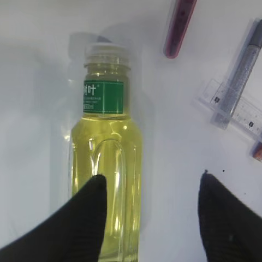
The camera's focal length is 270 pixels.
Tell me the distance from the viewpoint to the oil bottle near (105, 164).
9.3in
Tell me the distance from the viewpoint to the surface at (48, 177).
10.5in
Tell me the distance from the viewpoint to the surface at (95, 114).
8.7in
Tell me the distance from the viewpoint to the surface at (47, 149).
10.4in
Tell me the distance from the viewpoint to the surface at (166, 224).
11.7in
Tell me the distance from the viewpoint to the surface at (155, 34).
10.7in
